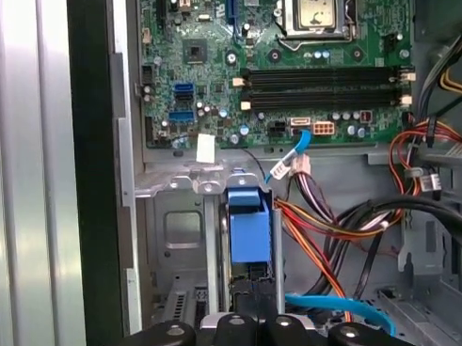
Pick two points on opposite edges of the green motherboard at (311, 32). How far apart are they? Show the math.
Actual span: about 24.8 cm
Edge pixels: (140, 37), (410, 30)
Apparent span = sqrt((410 - 140)^2 + (37 - 30)^2) = 270 px
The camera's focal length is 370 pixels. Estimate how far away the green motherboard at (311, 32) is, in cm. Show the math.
Depth = focal length * actual span / apparent span = 370 * 24.8 / 270 = 34.0 cm
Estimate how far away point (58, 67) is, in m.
0.352
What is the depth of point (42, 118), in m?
0.354
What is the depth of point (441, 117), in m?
0.356
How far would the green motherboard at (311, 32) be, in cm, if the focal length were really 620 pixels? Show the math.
Depth = focal length * actual span / apparent span = 620 * 24.8 / 270 = 56.9 cm
